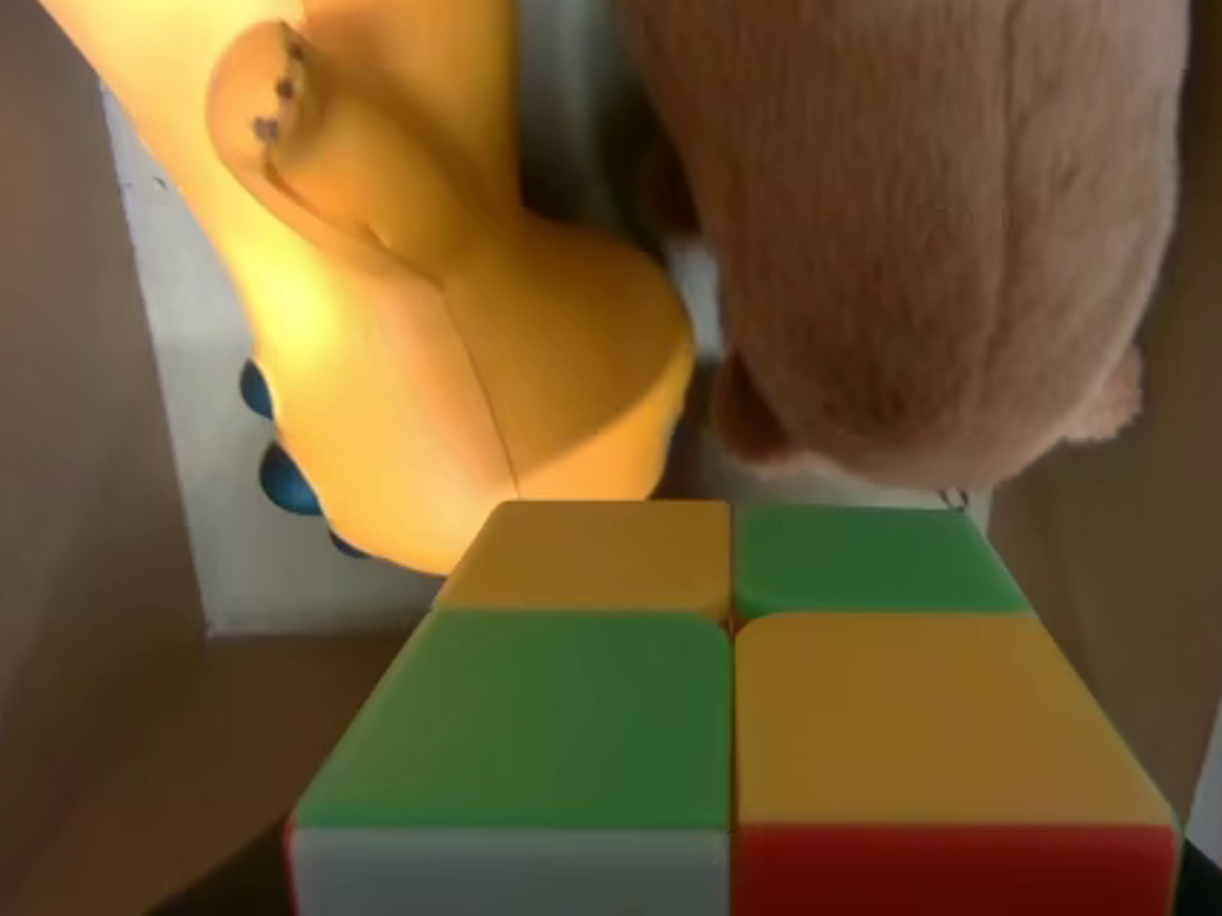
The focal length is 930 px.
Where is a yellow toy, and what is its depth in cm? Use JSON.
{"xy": [364, 61], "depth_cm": 10.8}
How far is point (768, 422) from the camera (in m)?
0.139
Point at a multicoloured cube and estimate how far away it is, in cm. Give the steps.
Pixel: (714, 717)
Edge pixels: (367, 708), (1097, 708)
Apparent span = 1097 - 367 = 730 px
Physical span ≈ 5.0 cm
Distance from the camera = focal length × physical span / apparent span = 930 × 5.0 / 730 = 6.4 cm
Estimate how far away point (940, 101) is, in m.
0.097
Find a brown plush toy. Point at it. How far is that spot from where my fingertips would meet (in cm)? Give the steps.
Where the fingertips would meet: at (729, 733), depth ≈ 9.5 cm
Brown plush toy: at (911, 41), depth ≈ 9.7 cm
Forward = object depth - fingertip depth = 9.7 - 9.5 = 0.2 cm
Right of the fingertips ≈ 1.9 cm
Down from the fingertips ≈ -7.2 cm
Straight-line distance = √(forward² + right² + down²) = √(0.2² + 1.9² + (-7.2)²) = 7.4 cm
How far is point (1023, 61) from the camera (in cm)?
9.6
